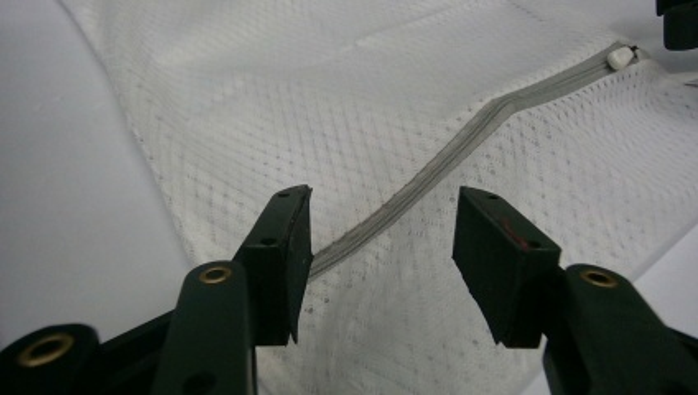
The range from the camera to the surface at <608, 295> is 0.063 m.
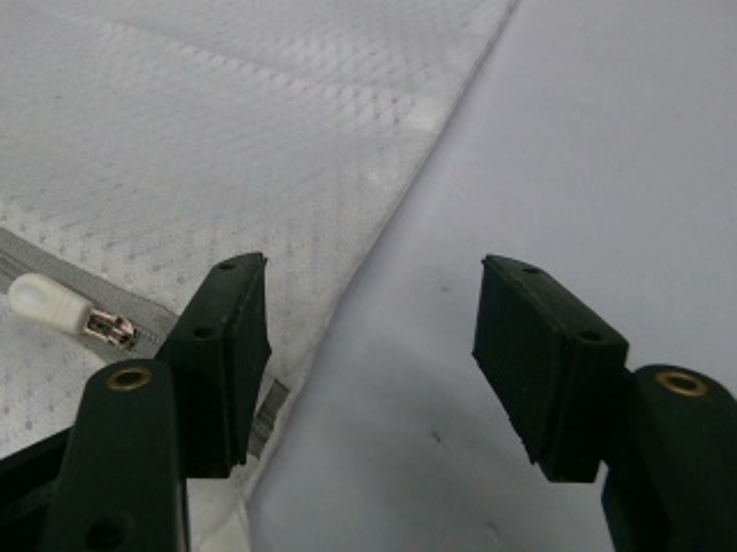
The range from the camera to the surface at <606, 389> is 0.071 m.
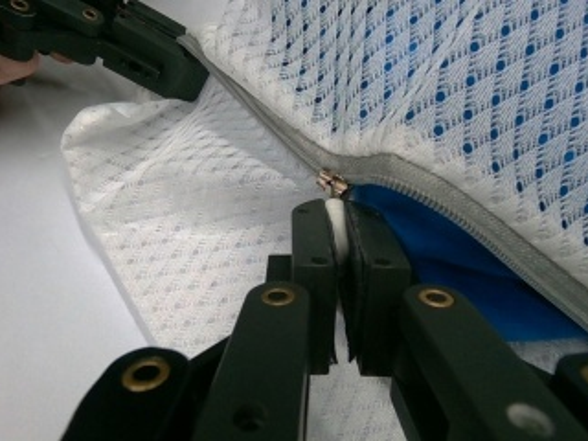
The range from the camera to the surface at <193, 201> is 0.154 m.
